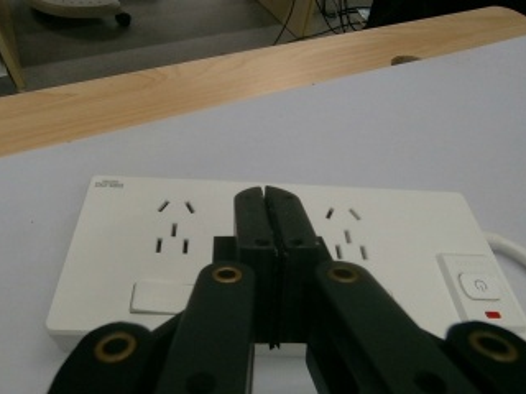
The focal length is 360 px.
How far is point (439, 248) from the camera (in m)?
0.181
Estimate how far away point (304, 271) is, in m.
0.080
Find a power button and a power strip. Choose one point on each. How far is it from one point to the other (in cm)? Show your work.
Power button: pixel (479, 283), depth ≈ 16.8 cm
Power strip: pixel (406, 233), depth ≈ 18.5 cm
Difference across the image ≈ 3.4 cm
Depth difference = 18.5 - 16.8 = 1.7 cm
Straight-line distance = sqrt(difference across the image^2 + depth difference^2) = sqrt(3.4^2 + 1.7^2) = 3.8 cm
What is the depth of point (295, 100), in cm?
28.8
